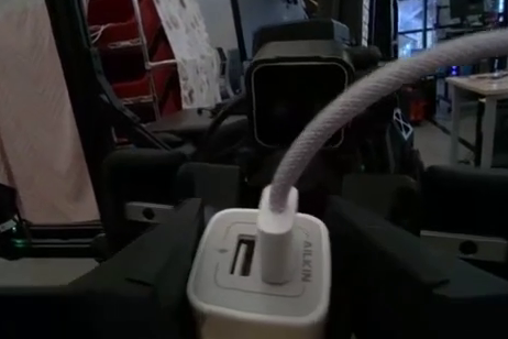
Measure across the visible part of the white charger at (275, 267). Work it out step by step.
Actual size ~ 3.0 cm
Edges: (192, 267), (330, 267)
Size in pixels = 330 - 192 = 138 px
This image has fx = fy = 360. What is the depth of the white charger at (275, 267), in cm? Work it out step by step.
Distance from the camera = focal length * actual size / size in pixels = 360 * 3.0 / 138 = 7.8 cm
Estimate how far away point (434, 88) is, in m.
3.840
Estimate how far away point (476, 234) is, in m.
0.133
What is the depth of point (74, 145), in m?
2.099
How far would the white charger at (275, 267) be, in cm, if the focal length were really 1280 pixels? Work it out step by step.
Distance from the camera = focal length * actual size / size in pixels = 1280 * 3.0 / 138 = 27.8 cm
